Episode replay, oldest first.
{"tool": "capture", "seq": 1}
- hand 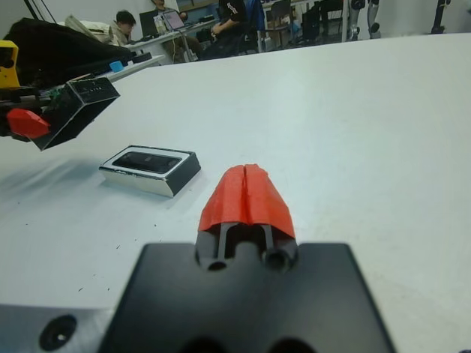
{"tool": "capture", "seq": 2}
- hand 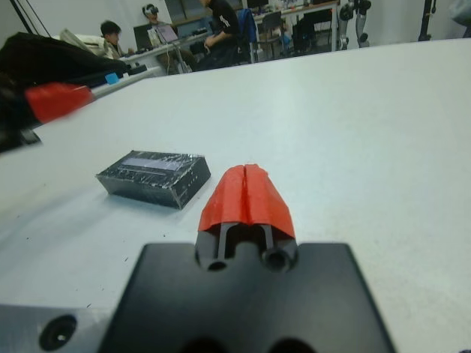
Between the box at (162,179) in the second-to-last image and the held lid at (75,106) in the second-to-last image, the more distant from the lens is the held lid.
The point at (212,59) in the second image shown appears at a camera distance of 2737 mm.
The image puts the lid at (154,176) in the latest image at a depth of 227 mm.
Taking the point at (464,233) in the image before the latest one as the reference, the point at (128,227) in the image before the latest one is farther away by 74 mm.
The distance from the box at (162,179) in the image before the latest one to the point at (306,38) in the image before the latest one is 3695 mm.
